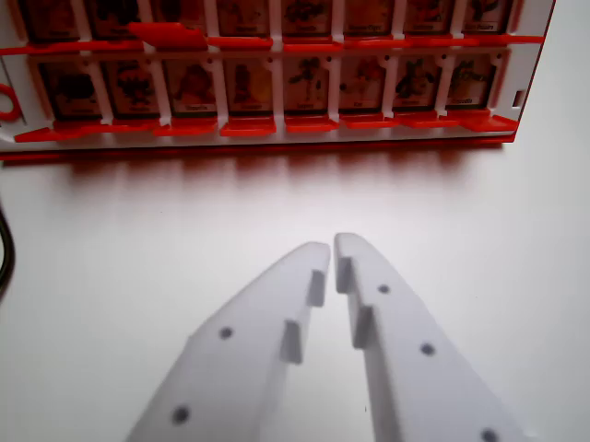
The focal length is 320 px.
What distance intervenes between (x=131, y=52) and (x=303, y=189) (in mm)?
114

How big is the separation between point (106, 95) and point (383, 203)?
165 millimetres

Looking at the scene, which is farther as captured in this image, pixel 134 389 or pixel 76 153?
pixel 76 153

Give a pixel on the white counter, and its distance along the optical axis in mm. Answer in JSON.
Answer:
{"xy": [138, 239], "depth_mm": 178}

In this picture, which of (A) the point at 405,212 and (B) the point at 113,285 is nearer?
(B) the point at 113,285

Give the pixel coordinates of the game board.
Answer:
(277, 136)

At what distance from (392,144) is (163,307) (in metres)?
0.16

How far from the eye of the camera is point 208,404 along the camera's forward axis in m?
0.05

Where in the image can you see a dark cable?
(8, 252)

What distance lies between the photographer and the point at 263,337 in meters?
0.06

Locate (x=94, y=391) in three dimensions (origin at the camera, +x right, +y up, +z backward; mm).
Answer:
(-98, -87, -153)

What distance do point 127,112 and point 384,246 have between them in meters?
0.16

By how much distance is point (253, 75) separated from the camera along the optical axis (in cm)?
17.4

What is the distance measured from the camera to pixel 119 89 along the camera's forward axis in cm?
17.3

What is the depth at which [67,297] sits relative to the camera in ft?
0.55

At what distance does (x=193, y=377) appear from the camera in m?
0.05

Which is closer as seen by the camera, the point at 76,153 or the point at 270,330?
the point at 270,330

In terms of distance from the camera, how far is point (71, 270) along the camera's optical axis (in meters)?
0.17

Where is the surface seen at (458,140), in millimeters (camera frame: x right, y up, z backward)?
(101, 45, -202)

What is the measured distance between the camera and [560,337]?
171 mm
